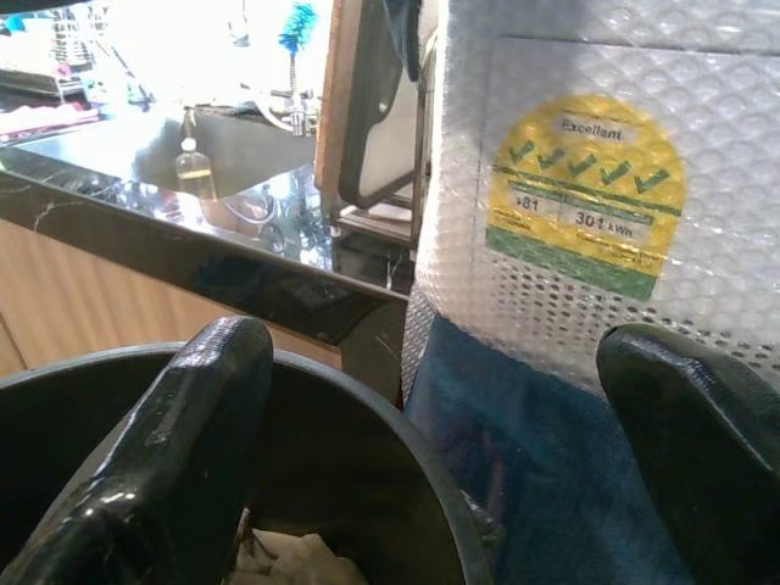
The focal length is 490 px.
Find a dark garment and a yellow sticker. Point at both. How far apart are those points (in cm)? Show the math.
Dark garment: at (534, 445), depth: about 31.4 cm
Yellow sticker: at (589, 177), depth: about 20.6 cm
Gap across the image: about 14.7 cm
Depth gap = 31.4 - 20.6 = 10.8 cm
Distance = sqrt(gap across the image^2 + depth gap^2) = sqrt(14.7^2 + 10.8^2) = 18.2 cm
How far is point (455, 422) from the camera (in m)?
0.361
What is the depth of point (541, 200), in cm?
22.6
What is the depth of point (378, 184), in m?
0.476
